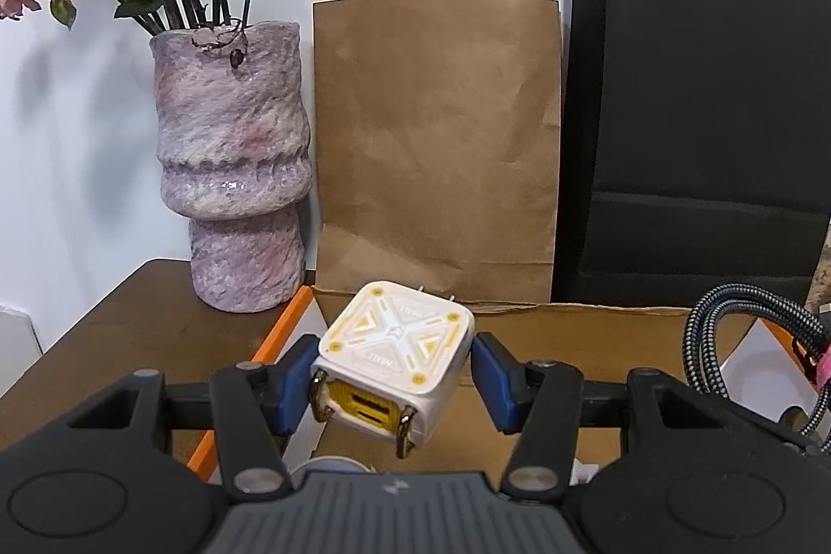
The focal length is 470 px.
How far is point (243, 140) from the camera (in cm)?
33.1
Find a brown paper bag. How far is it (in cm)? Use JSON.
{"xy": [440, 90], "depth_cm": 35.7}
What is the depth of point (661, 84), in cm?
28.6
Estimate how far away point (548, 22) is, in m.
0.336
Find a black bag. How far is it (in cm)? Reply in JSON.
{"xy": [709, 87], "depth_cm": 28.0}
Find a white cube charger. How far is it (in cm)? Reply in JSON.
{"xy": [388, 365], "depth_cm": 13.0}
